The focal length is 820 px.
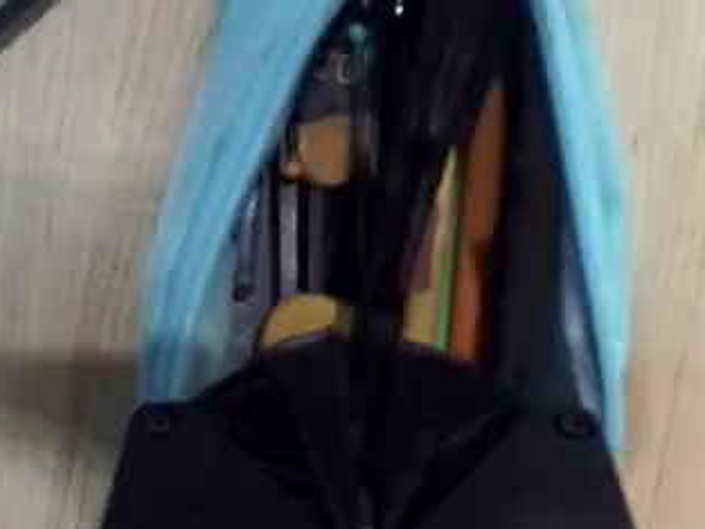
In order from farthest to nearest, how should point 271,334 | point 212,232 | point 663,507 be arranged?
point 663,507, point 271,334, point 212,232

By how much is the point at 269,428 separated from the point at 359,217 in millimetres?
88

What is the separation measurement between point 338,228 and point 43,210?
0.08 m

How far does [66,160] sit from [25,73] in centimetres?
2.7

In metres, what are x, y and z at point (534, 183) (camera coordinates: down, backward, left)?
(-0.021, -0.220, -0.048)

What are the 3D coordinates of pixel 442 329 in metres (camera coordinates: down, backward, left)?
(0.019, -0.234, -0.026)

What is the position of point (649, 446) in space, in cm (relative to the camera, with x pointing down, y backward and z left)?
(6.4, -28.4, -10.4)

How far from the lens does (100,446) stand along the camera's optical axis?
0.779ft

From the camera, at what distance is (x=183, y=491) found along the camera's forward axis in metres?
0.14

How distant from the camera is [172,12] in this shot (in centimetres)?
24.7

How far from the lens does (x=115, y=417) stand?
0.24 meters

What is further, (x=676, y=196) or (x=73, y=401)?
(x=676, y=196)

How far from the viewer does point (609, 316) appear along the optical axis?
195 millimetres

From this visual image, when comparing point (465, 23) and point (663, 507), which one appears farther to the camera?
point (663, 507)

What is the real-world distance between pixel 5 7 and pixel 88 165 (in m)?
0.05

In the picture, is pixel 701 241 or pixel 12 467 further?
pixel 701 241

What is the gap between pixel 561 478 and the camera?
0.450ft

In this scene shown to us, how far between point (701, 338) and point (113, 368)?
200mm

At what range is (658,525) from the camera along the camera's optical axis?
0.28 meters

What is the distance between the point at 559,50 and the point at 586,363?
0.245 ft

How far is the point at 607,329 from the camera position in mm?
194

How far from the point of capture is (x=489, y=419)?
15.2 centimetres

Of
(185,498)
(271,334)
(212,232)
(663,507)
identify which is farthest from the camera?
(663,507)
